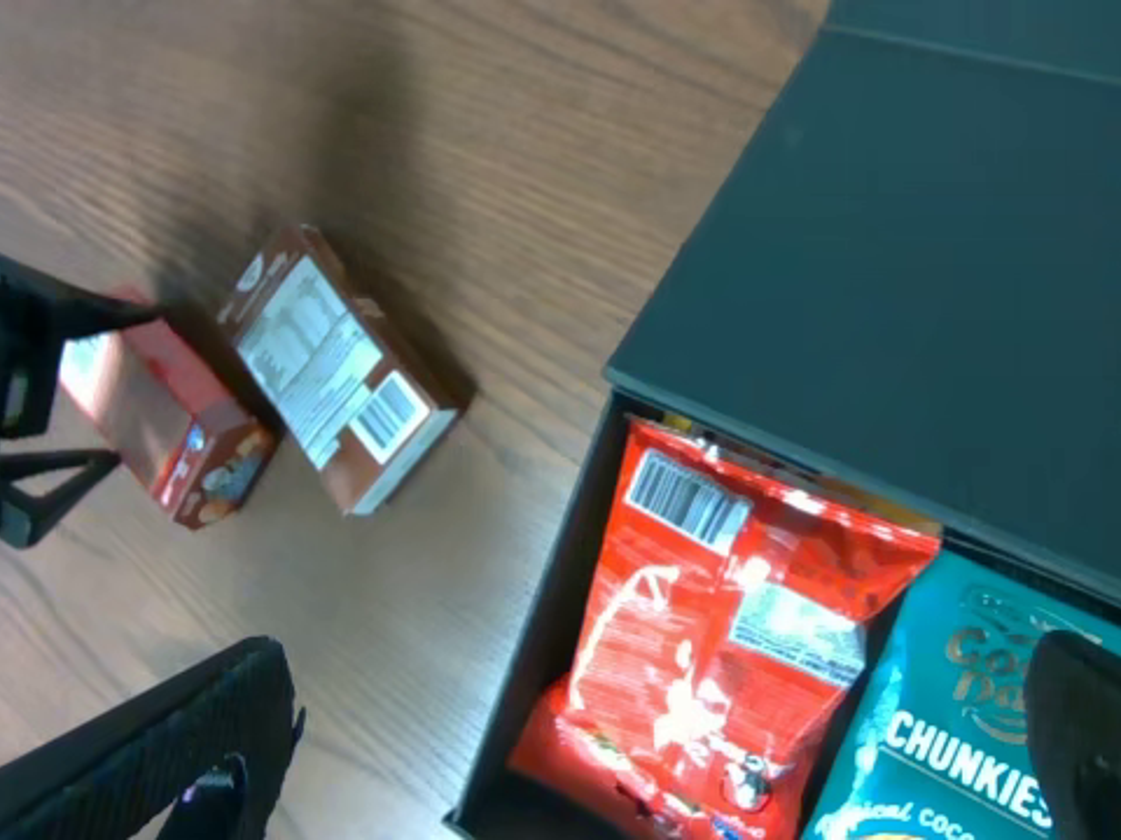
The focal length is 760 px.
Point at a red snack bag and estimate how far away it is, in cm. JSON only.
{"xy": [750, 570], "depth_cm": 25.1}
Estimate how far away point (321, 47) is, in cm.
43.2
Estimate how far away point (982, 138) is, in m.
0.271
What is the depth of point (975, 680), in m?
0.243
